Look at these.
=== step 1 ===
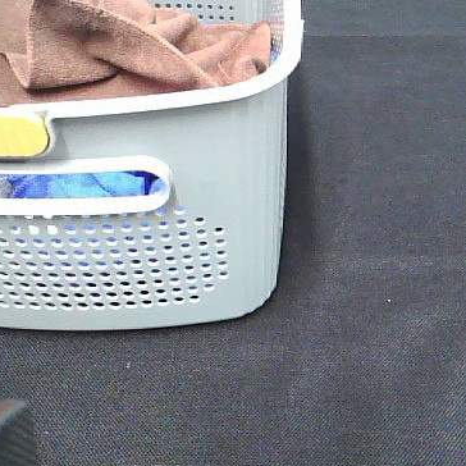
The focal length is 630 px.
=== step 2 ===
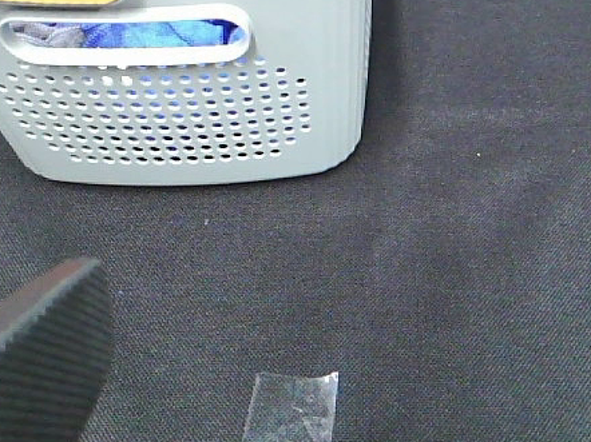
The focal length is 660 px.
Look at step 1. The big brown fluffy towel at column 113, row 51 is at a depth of 18.1 inches.
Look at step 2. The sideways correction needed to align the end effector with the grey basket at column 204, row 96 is 3.3 inches left.
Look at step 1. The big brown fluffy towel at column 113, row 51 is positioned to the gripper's left.
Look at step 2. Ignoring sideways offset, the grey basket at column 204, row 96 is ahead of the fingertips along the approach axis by 9.8 inches.
